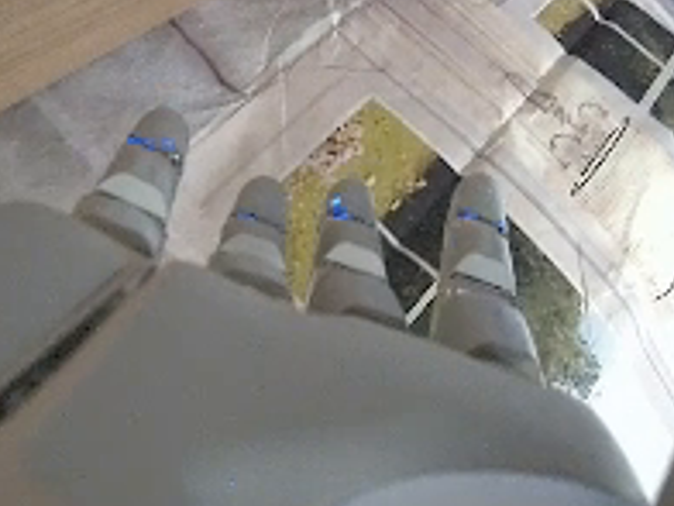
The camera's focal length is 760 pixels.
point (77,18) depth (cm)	44.9
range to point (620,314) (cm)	54.5
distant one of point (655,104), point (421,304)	point (655,104)
